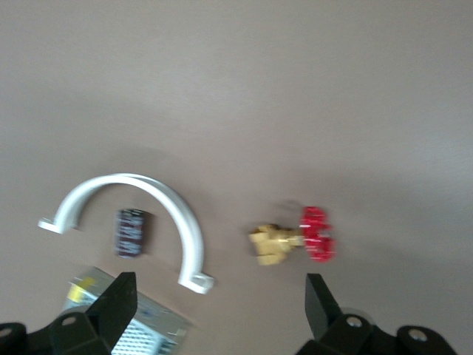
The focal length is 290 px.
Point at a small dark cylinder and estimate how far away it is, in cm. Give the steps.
Location: (130, 231)
Edge pixels: (127, 257), (130, 209)
Size in pixels = sqrt((130 - 127)**2 + (257 - 209)**2) = 48 px
Actual size ~ 5.0 cm
Distance = focal length * actual size / size in pixels = 290 * 5.0 / 48 = 30.2 cm
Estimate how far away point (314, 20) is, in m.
0.26
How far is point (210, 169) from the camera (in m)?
0.30
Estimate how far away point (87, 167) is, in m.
0.32
